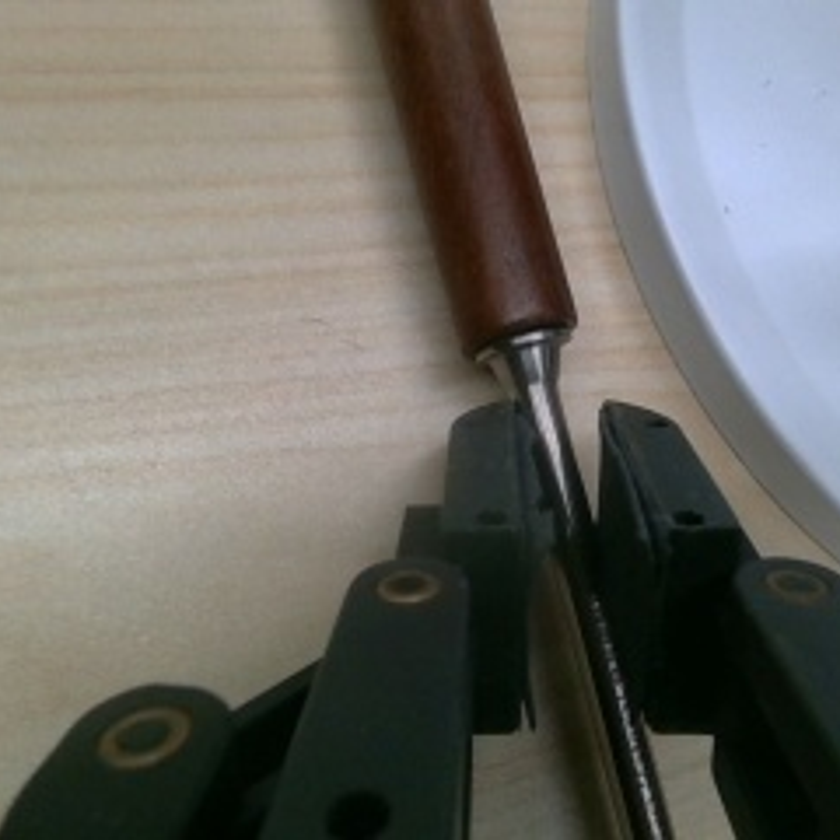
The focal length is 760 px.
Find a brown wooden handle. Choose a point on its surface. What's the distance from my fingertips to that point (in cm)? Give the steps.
Where the fingertips would meet: at (551, 471), depth ≈ 11.4 cm
Brown wooden handle: at (519, 285), depth ≈ 9.2 cm
Ahead = object depth − fingertip depth = 9.2 − 11.4 = -2.2 cm
Right of the fingertips ≈ -0.6 cm
Down from the fingertips ≈ -2.4 cm
Distance = √(ahead² + right² + down²) = √((-2.2)² + (-0.6)² + (-2.4)²) = 3.3 cm
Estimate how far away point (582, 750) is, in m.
0.111
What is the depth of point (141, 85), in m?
0.113
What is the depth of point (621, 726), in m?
0.086
